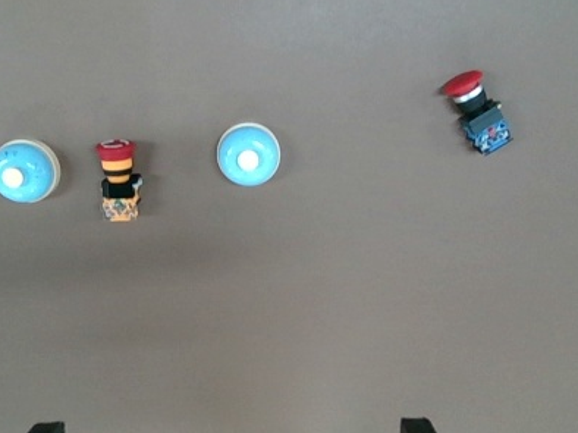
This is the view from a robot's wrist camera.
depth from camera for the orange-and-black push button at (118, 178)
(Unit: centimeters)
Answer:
55.4cm.
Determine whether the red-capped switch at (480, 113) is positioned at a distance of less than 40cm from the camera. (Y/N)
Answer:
N.
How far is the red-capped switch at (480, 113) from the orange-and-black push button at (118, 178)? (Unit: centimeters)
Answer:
36.0cm.
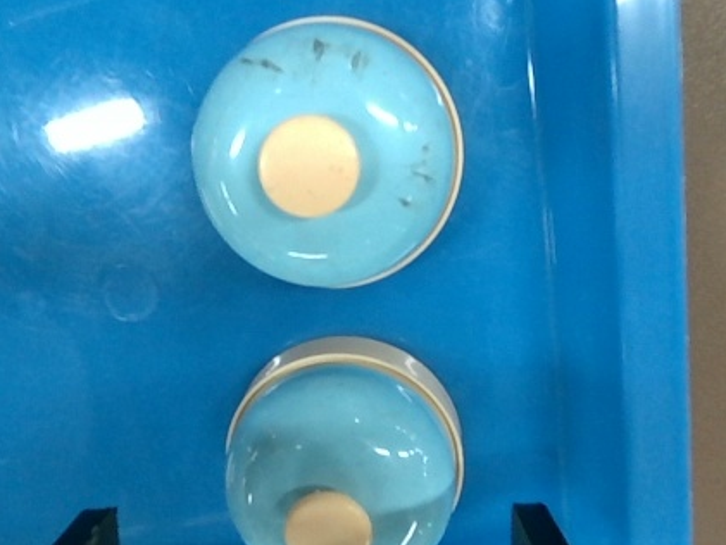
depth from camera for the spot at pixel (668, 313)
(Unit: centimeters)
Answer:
14.5cm.
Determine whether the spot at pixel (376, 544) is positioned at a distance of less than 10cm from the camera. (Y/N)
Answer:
N.
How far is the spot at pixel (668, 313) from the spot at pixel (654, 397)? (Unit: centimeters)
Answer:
2.0cm.
